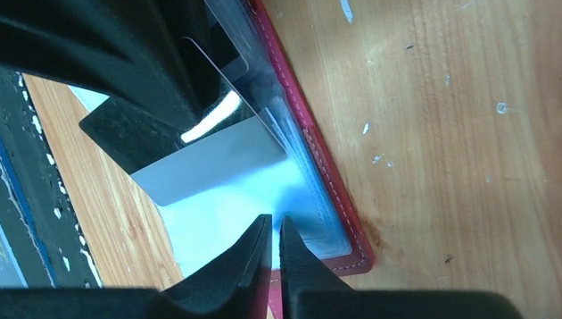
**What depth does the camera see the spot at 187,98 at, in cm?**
12.0

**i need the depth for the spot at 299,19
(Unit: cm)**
12.9

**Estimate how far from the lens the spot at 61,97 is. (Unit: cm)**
22.0

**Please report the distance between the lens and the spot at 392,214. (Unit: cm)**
13.2

